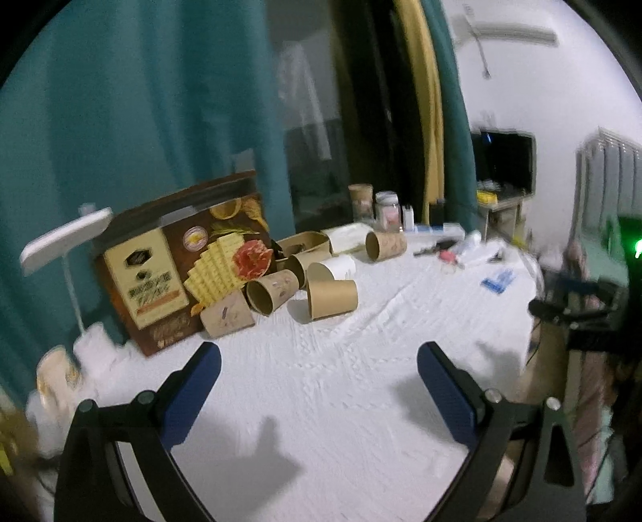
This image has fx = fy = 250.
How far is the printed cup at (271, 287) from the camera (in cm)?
45.6
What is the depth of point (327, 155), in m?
1.34
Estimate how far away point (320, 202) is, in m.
1.46
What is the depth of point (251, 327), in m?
0.43
